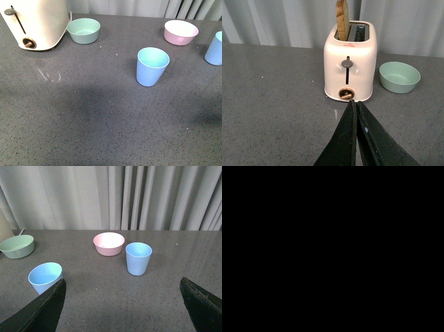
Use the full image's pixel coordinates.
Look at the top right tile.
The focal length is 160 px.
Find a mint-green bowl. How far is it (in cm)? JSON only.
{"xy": [399, 77], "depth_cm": 52.9}
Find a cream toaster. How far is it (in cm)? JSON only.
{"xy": [350, 71], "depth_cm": 35.8}
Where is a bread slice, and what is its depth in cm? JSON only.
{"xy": [342, 19], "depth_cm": 38.4}
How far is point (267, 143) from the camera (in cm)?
33.1
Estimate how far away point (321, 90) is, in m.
0.478
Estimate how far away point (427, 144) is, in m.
0.331
